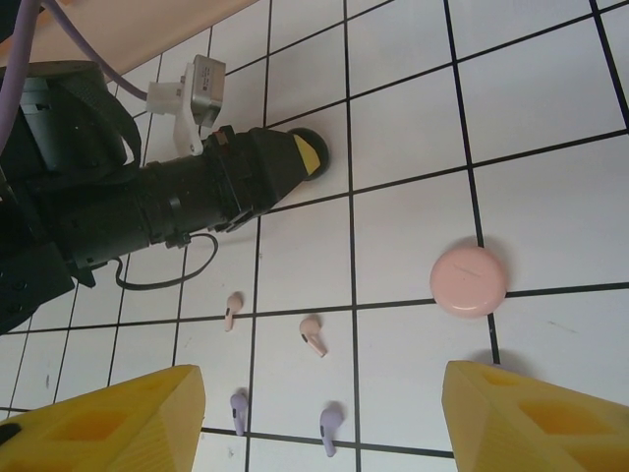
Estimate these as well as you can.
[INFO] gripper advance needed to reach the purple earbud at (239, 402): 169 mm
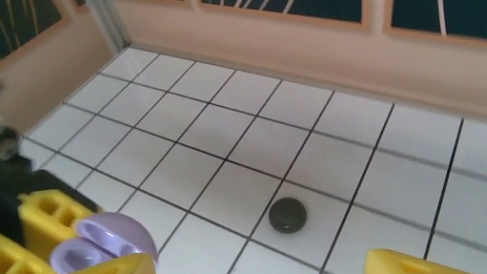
[INFO] gripper advance needed to reach the black disc at (287, 213): 315 mm
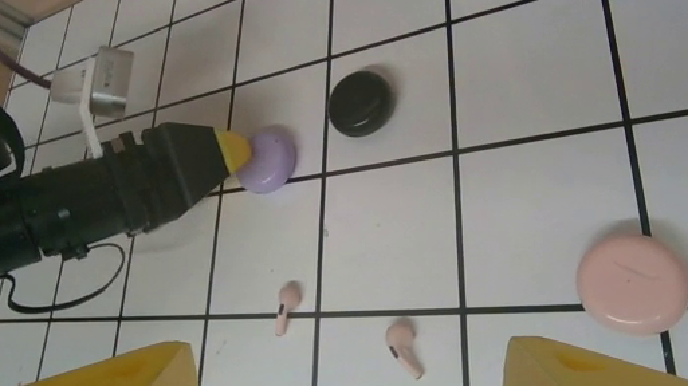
[INFO] gripper advance needed to reach the pink disc at (631, 280): 135 mm
